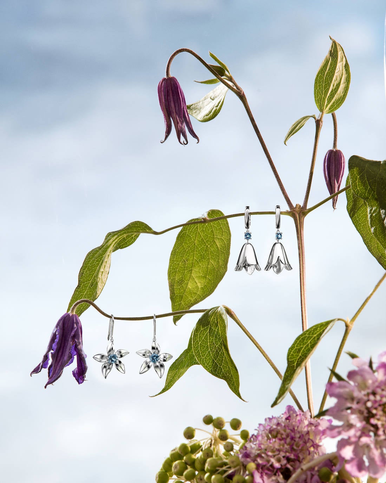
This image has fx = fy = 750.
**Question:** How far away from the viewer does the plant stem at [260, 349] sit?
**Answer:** roughly 37.9 centimetres

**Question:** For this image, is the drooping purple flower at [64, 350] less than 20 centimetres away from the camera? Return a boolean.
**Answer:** false

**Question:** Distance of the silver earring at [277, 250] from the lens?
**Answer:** roughly 39.4 centimetres

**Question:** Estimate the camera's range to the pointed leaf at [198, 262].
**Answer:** roughly 42.5 centimetres

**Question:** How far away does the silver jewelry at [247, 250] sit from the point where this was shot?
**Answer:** roughly 39.5 centimetres

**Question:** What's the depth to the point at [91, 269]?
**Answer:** roughly 39.9 centimetres

